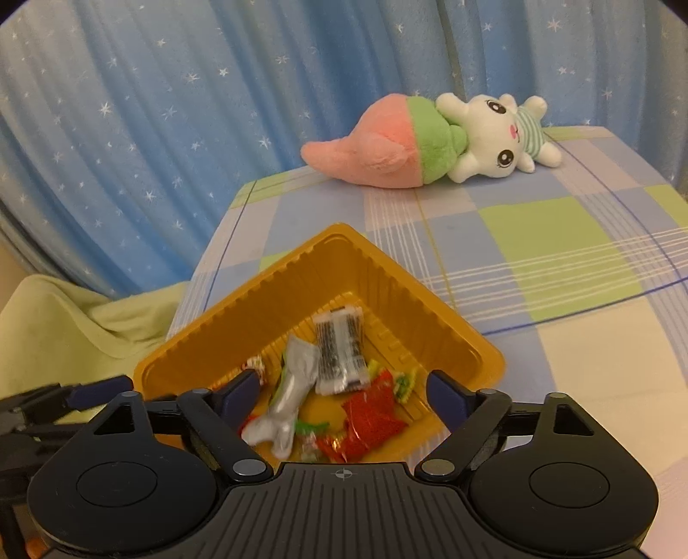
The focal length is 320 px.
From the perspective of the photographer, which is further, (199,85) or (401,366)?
(199,85)

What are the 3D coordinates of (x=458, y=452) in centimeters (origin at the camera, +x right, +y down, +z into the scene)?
(2.6, 3.5, 6.3)

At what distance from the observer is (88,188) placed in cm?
67.7

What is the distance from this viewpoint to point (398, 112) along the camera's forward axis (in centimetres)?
36.3

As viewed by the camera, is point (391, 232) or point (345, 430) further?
point (391, 232)

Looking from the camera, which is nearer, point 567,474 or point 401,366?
point 567,474

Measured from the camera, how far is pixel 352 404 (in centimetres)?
23.3

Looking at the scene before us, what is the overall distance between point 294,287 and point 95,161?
0.793 m

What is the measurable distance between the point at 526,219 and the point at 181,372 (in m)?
0.432

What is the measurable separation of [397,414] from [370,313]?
0.109 m

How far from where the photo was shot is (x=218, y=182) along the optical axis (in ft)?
2.270

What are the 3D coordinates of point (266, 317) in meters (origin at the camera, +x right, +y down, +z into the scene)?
(-0.077, 0.020, 0.319)

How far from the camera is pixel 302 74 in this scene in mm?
506

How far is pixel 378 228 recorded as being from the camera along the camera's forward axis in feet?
1.339

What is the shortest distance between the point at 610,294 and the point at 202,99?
746 millimetres

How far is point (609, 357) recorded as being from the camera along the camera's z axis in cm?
21.1

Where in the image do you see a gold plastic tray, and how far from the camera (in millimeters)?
(275, 284), 309 millimeters

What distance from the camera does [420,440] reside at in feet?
0.577
